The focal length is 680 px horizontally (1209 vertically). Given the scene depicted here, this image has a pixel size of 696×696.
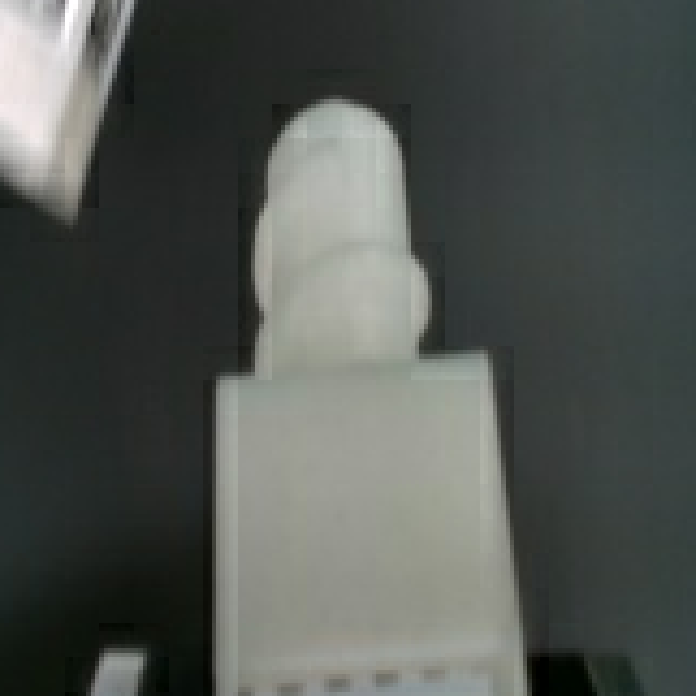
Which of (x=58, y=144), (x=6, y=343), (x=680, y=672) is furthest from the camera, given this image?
(x=680, y=672)

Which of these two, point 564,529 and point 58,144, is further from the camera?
point 564,529

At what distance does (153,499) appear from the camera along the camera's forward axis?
182 mm

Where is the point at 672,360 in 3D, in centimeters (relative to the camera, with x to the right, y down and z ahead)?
(9.3, 0.2, 20.3)

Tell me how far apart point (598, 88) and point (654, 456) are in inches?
2.42

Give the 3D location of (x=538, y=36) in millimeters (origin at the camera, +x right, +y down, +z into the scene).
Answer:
(54, -50, 198)

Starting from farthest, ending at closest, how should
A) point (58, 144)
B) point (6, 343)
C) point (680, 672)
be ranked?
point (680, 672) → point (6, 343) → point (58, 144)

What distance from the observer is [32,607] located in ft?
0.58

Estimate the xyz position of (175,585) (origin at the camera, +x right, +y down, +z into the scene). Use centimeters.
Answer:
(-4.7, 3.6, 18.3)

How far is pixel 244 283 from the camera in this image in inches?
7.28

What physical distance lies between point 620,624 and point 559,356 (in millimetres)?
47

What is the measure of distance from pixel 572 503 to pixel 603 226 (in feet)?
0.15

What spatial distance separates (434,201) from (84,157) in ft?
0.31

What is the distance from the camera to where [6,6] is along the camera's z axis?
0.15 meters

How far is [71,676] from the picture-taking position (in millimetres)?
179

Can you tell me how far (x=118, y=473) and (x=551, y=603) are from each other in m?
0.12

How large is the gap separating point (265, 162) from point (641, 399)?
0.11m

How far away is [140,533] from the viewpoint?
182mm

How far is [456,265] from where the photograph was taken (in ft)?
0.64

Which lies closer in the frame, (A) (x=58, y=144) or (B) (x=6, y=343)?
(A) (x=58, y=144)

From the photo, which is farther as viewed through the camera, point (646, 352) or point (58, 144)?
point (646, 352)

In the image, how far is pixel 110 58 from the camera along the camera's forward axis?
0.568 ft

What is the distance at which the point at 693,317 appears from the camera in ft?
0.67
